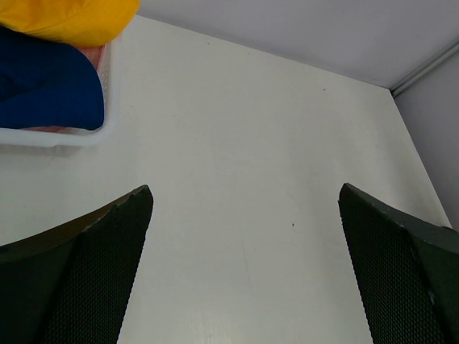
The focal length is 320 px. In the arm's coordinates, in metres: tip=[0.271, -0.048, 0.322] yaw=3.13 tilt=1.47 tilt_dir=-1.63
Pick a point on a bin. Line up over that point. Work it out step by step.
Bin: at (43, 136)
Going straight down, the gripper lands at: (128, 293)
Error right in the image ≈ -0.128 m
Error up in the image ≈ 0.126 m
Image right, in the arm's axes = (cos(yaw), sin(yaw)) = (cos(3.13), sin(3.13)) = (-1.000, 0.012)
Image up, in the arm's axes = (-sin(yaw), cos(yaw)) = (-0.012, -1.000)
Move = error right · image right + error up · image up = -0.128 · (-1.000, 0.012) + 0.126 · (-0.012, -1.000) = (0.126, -0.128) m
New position = tip + move = (0.271, -0.048) + (0.126, -0.128) = (0.397, -0.176) m
Distance to move = √(0.126² + (-0.128)²) = 0.180 m
Lined up before moving (within 0.02 m)? 0.180 ≥ 0.02, so no
